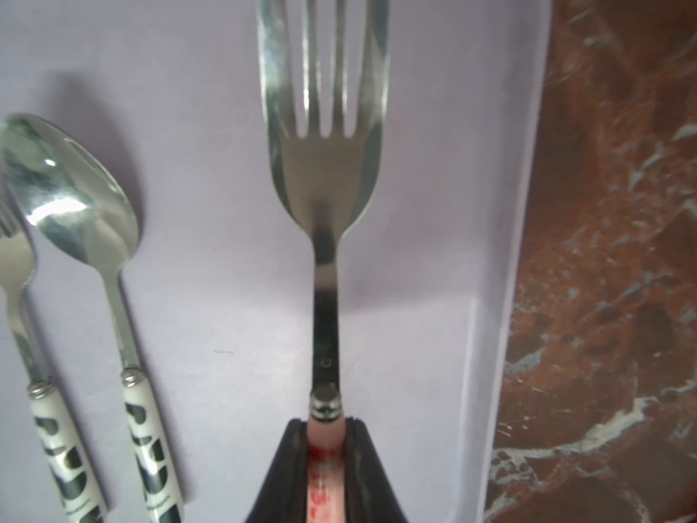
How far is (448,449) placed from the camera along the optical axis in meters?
0.151

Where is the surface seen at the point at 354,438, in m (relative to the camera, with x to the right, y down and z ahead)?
(0.001, 0.046, 0.082)

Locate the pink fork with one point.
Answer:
[324,189]

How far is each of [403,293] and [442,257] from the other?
2.1cm

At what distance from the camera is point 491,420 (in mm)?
151

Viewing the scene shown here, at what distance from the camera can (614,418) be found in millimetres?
155

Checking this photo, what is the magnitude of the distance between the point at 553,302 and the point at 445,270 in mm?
52

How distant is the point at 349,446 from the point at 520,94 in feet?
0.400

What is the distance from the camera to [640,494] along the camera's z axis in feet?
0.560

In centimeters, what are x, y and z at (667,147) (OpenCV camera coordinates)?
(11.9, -4.0, 12.0)

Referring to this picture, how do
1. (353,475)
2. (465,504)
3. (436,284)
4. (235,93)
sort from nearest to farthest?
(353,475)
(235,93)
(436,284)
(465,504)

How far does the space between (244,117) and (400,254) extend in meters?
0.077

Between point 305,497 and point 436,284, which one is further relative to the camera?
point 436,284

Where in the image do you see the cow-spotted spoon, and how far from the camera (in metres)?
[74,189], 0.099 metres

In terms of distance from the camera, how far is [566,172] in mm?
120

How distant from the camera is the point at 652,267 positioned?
0.133 m

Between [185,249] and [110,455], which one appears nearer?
[185,249]

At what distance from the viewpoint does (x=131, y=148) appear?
103 millimetres

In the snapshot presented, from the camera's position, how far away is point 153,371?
0.426ft
